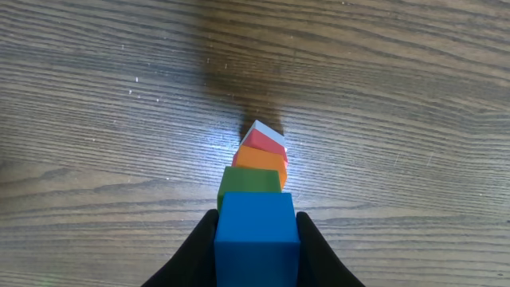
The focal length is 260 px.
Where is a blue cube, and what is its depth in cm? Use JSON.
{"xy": [257, 236], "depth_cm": 7.6}
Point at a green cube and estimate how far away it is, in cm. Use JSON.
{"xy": [243, 179], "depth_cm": 10.7}
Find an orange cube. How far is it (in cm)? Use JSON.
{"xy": [252, 158], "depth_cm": 14.1}
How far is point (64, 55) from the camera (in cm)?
18.3
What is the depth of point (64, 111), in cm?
19.7
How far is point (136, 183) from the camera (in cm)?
21.8
